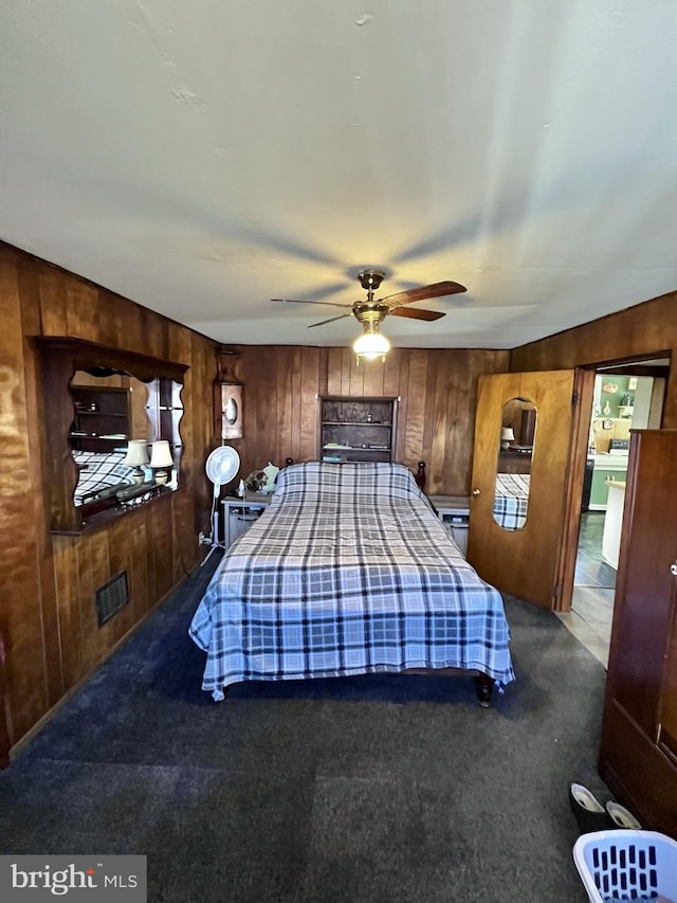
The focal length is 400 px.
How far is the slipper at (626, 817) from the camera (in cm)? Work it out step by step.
Edge pixels: (608, 801), (637, 830)
Actual span across the view ≈ 15.7 cm
Span in pixels = √((637 − 608)² + (830 − 801)²) = 41 px
Distance = focal length × actual span / span in pixels = 400 × 15.7 / 41 = 153.2 cm
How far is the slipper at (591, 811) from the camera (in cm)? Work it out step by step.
Edge pixels: (576, 782), (594, 831)
Actual span across the view ≈ 20.3 cm
Span in pixels = √((594 − 576)² + (831 − 782)²) = 52 px
Distance = focal length × actual span / span in pixels = 400 × 20.3 / 52 = 156.2 cm
